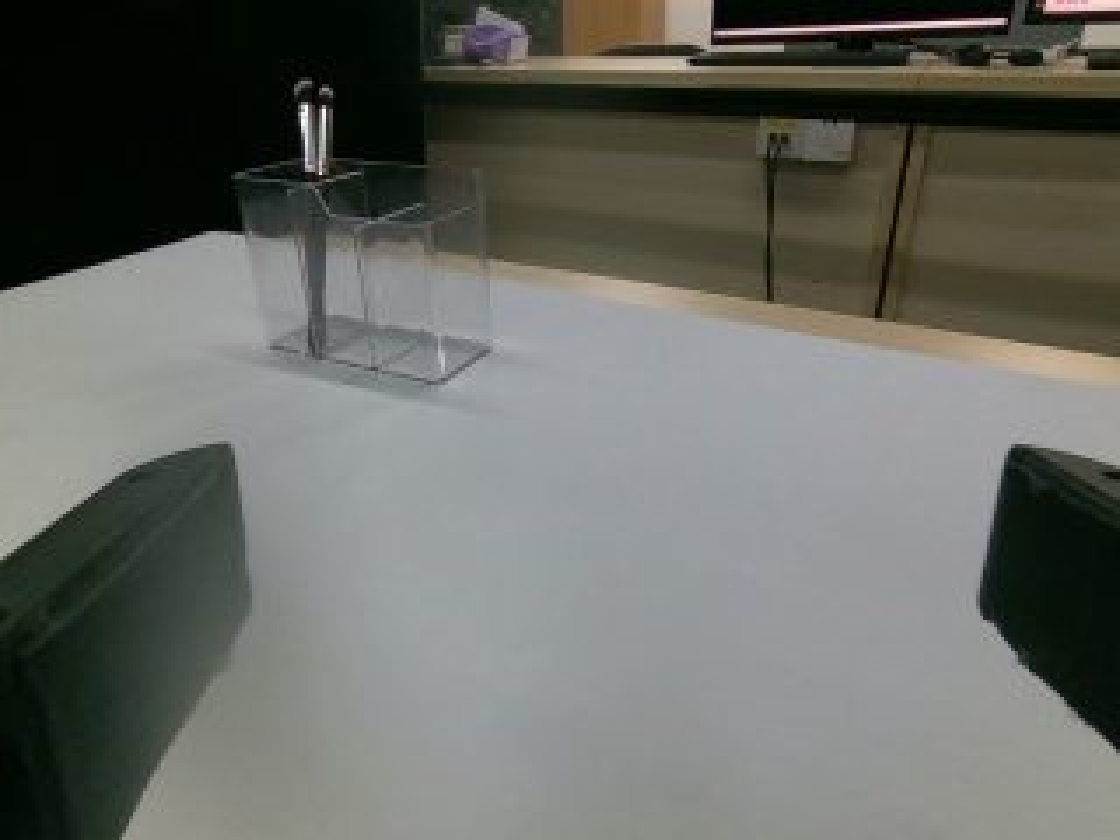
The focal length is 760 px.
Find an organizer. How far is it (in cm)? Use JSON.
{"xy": [369, 253], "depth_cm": 37.9}
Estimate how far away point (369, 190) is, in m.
0.43
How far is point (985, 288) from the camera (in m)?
1.37
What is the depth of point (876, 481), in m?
0.31
